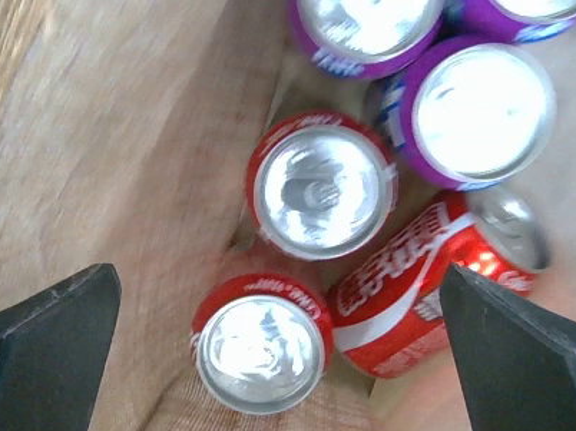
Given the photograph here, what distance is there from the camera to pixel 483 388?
11.9 centimetres

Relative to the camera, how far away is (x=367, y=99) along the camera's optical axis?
30.1 cm

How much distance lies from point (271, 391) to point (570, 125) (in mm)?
181

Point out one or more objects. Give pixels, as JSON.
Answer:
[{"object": "bag", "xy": [52, 119]}, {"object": "tilted red can", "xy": [430, 277]}]

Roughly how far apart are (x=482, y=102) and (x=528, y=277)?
0.282ft

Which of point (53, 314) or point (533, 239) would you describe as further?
point (533, 239)

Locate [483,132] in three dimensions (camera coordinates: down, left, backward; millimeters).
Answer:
(-33, -78, -224)

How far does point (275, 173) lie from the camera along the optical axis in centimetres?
22.9

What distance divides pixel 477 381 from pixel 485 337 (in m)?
0.012

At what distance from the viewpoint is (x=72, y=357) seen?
0.121 metres

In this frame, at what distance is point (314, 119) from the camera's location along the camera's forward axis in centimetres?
22.9

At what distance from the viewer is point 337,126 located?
0.227 metres

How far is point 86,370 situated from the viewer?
0.129 meters

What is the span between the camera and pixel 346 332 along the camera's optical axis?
0.992 ft

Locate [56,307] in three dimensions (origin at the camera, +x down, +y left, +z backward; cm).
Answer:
(1.9, 4.7, -11.4)

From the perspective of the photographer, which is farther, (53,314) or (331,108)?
(331,108)

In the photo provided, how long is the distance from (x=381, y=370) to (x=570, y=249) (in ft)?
0.377
